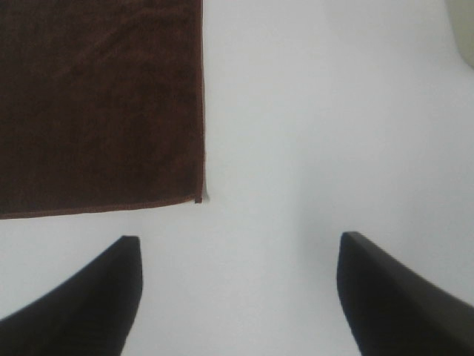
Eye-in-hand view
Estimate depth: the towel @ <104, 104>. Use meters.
0.329 meters.
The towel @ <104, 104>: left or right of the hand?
Left.
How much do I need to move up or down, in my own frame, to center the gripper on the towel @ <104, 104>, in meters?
0.005 meters up.
